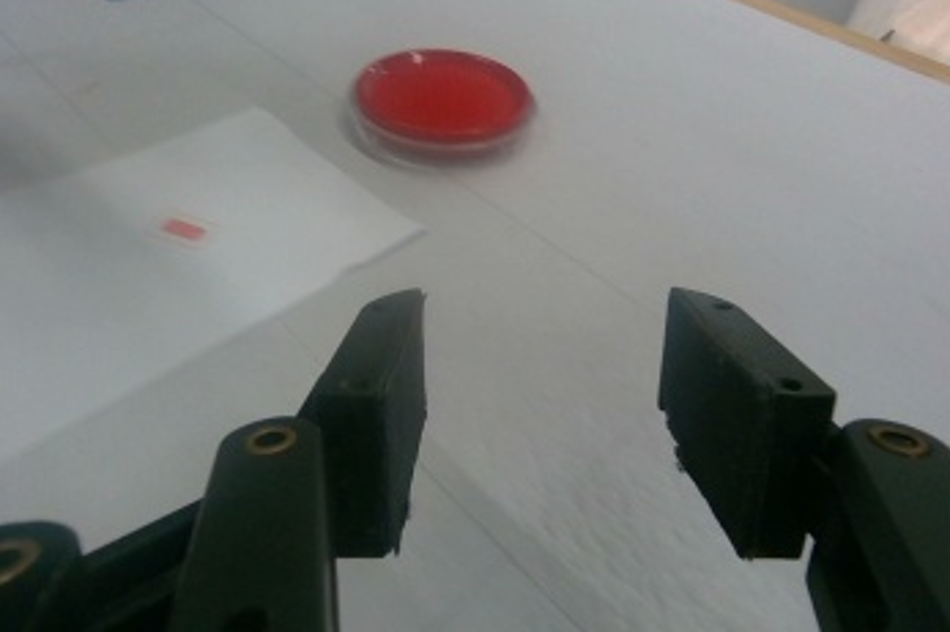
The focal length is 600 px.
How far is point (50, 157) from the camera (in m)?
0.221
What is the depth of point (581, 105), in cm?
28.5
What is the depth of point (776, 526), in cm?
7.4
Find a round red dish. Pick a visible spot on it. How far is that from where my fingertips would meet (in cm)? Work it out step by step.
Where the fingertips would meet: at (538, 348), depth ≈ 11.2 cm
Round red dish: at (442, 97), depth ≈ 25.3 cm
Forward = object depth - fingertip depth = 25.3 - 11.2 = 14.1 cm
Right of the fingertips ≈ -2.9 cm
Down from the fingertips ≈ -9.7 cm
Total distance = √(forward² + right² + down²) = √(14.1² + (-2.9)² + (-9.7)²) = 17.4 cm
